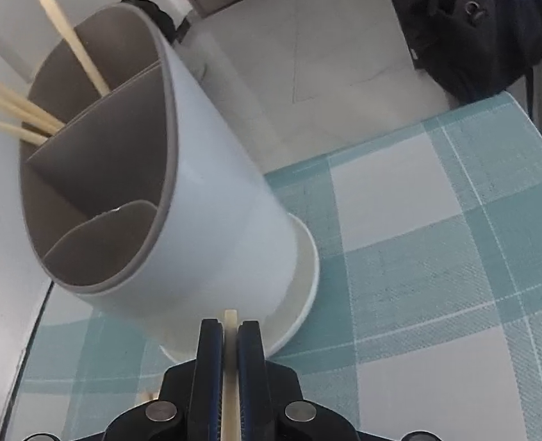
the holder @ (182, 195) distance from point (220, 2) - 252.7 cm
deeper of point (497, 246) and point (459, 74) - point (459, 74)
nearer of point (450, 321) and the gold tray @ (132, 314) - not in this picture
